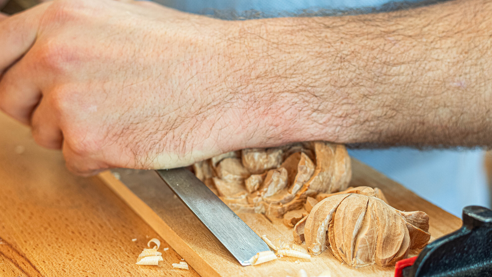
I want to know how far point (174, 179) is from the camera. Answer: Around 33.1 centimeters.
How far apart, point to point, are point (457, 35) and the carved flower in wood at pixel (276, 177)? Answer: 10.8 centimeters or so.
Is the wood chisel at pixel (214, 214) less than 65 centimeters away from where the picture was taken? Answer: yep
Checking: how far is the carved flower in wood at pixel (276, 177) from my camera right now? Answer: Roughly 32.7 centimeters from the viewpoint.
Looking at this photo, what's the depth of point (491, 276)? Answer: It's about 26.7 centimeters away.
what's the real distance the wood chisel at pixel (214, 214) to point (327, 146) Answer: They're about 6.7 centimeters apart.
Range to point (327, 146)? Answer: Estimated at 33.5 centimeters.
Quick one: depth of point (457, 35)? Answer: The camera is 33.0 centimeters from point (457, 35).
